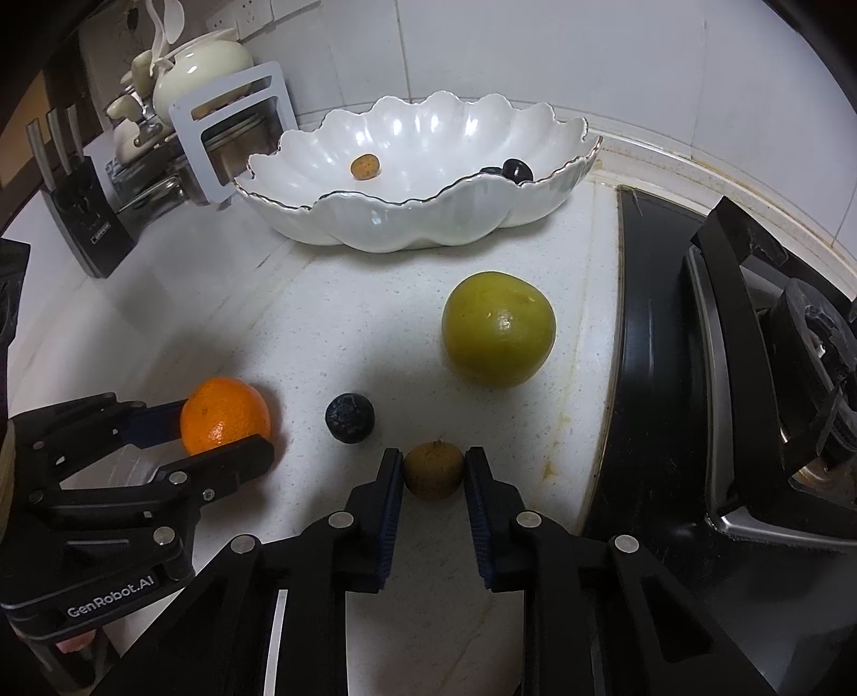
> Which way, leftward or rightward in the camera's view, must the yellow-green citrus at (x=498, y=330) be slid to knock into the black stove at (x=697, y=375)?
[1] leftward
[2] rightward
[2] rightward
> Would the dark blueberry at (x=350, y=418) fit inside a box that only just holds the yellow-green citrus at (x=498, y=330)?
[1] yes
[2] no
[1] yes
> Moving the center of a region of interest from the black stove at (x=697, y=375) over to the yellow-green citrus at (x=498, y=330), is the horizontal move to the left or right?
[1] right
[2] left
[2] left
